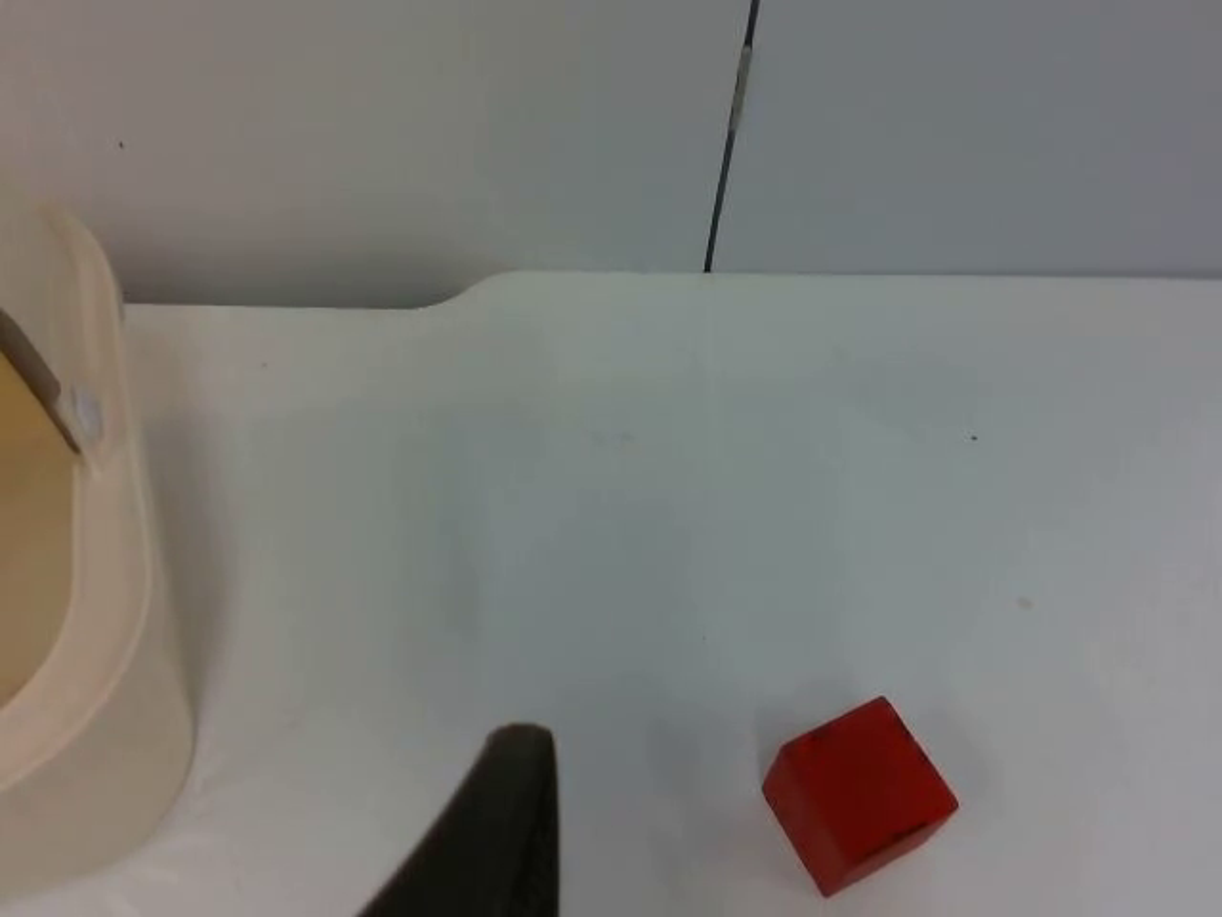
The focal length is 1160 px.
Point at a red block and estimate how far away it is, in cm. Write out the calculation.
Position in the image: (860, 793)
Endpoints: (786, 833), (923, 751)
Size in the image = sqrt((923 - 786)**2 + (833 - 751)**2) = 160 px
Real size ~ 6.6 cm
Depth = focal length * real size / size in the image = 1160 * 6.6 / 160 = 47.9 cm
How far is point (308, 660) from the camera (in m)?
0.52
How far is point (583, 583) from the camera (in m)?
0.54
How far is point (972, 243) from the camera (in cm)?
65.2
